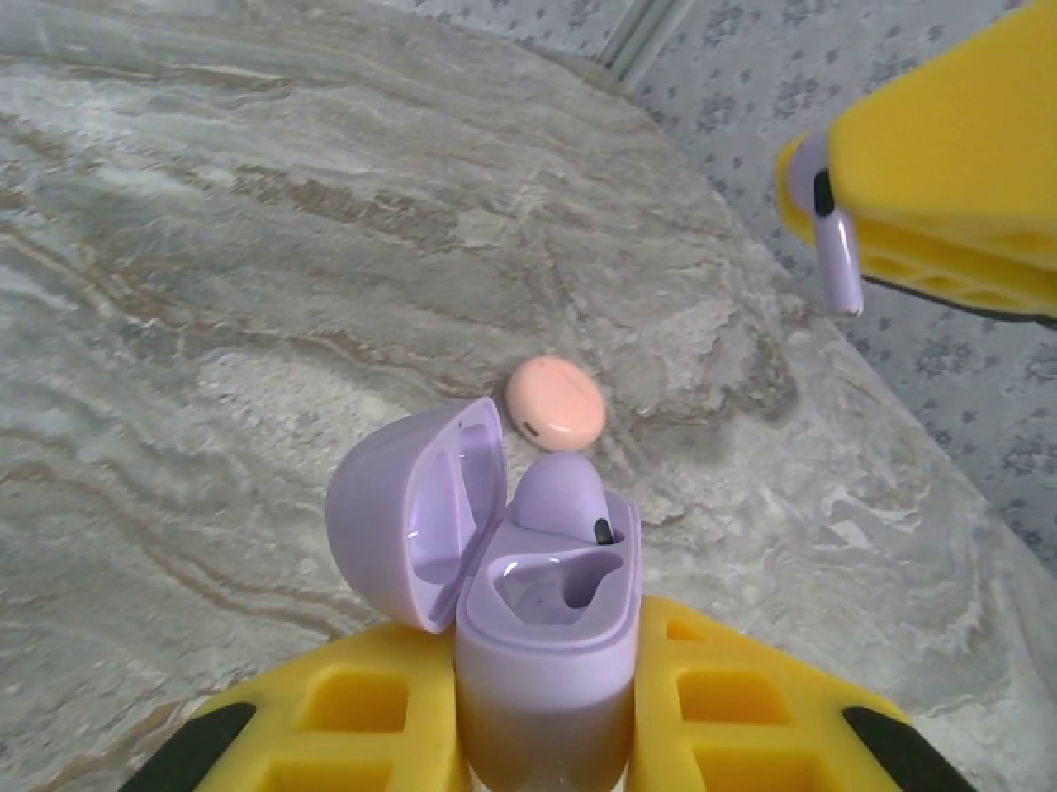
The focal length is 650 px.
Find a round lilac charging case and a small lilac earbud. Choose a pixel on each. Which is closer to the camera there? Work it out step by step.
Round lilac charging case: pixel (537, 576), depth ~ 8.0 cm
Small lilac earbud: pixel (810, 182), depth ~ 10.8 cm
Depths: 8.0 < 10.8
Answer: round lilac charging case
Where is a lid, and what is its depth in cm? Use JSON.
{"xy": [435, 510], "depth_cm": 7.7}
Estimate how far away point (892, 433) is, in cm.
52.7
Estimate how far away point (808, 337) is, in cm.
54.8
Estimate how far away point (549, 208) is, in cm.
44.3
